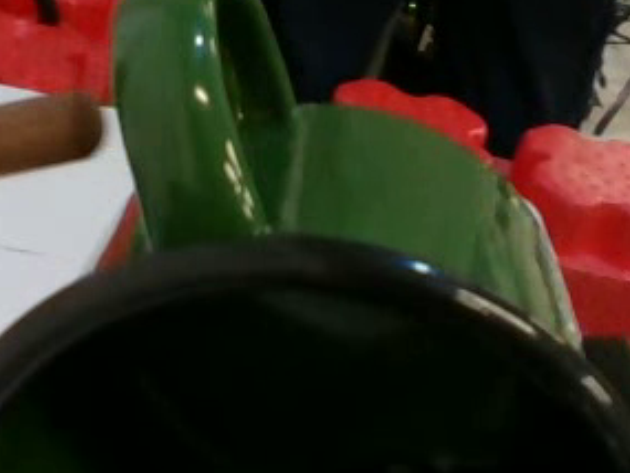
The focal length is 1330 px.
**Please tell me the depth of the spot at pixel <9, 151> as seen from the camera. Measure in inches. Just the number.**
6.4

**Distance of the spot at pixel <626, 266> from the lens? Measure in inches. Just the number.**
38.7

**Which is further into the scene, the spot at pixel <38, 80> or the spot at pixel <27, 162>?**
spot at pixel <38, 80>

